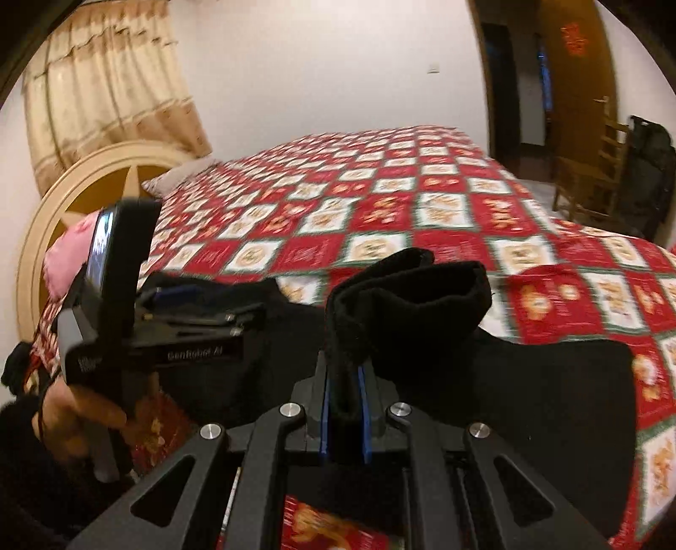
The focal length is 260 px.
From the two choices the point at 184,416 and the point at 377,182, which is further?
the point at 377,182

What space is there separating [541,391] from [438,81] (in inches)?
94.72

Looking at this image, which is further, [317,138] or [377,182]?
[317,138]

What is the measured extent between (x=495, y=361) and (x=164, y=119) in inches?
93.51

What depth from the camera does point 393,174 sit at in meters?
0.538

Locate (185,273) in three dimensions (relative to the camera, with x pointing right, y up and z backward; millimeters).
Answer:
(-271, 32, -397)

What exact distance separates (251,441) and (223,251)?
0.423m

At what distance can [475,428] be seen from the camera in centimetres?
6.3

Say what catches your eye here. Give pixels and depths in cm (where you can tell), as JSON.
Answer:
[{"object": "pants", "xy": [405, 291], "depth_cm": 13.4}, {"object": "pink cushion", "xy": [68, 258]}, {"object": "round cream headboard", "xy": [85, 186]}]

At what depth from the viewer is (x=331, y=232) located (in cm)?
38.6

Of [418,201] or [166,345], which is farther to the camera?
[418,201]

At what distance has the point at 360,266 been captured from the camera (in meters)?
0.291

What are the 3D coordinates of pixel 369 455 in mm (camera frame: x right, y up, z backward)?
(8, -46, -63)

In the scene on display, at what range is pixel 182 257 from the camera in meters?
0.454

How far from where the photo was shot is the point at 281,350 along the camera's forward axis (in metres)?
0.213

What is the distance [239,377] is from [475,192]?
46.6 cm

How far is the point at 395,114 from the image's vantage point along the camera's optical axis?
180.9cm

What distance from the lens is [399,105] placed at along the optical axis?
5.746 feet
